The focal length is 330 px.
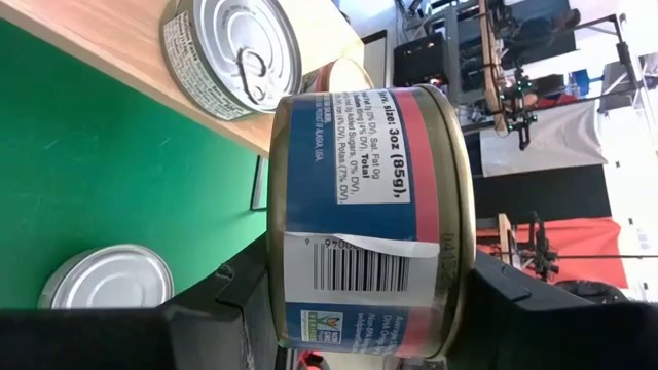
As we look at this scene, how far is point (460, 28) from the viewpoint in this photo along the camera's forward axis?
341.7 cm

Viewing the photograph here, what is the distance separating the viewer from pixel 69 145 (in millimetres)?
266

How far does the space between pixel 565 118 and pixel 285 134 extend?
4.275 m

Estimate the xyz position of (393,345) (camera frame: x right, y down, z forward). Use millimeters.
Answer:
(17, 41, 84)

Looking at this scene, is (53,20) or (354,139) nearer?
(354,139)

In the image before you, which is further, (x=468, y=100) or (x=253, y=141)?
(x=468, y=100)

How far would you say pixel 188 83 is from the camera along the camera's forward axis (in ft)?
0.597

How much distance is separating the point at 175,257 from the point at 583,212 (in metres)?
4.034

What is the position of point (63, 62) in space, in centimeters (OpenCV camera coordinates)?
(-21.4, -9.8, 26.9)

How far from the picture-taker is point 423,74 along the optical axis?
3.120 metres

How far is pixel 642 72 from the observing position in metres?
3.290

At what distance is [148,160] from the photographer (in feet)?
1.045

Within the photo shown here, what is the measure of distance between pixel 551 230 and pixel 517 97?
1.410 m

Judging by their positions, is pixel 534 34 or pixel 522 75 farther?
pixel 534 34

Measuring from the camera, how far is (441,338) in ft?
0.269

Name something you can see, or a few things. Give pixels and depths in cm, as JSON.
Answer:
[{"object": "red-and-blue labelled can", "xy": [359, 222], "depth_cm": 7.5}]

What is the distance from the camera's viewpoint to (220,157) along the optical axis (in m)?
0.390
